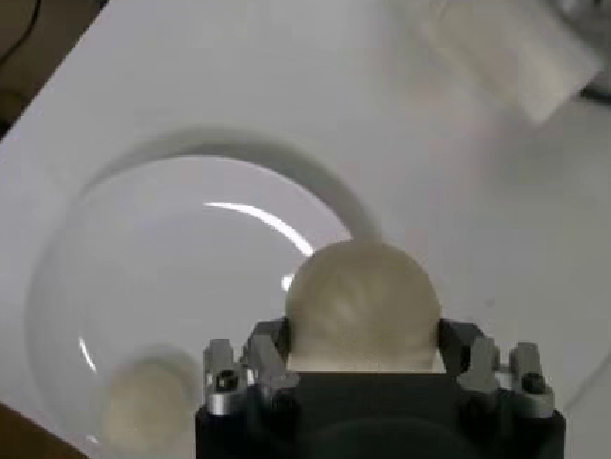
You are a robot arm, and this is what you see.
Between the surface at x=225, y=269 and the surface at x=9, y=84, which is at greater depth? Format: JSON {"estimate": "surface at x=9, y=84"}
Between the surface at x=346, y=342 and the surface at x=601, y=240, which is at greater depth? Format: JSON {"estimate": "surface at x=601, y=240"}
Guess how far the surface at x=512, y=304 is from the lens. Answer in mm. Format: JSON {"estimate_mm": 465}
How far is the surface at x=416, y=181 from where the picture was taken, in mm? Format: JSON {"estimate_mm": 438}
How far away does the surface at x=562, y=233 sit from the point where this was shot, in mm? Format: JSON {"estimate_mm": 451}
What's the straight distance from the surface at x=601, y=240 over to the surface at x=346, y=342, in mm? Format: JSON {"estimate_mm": 379}
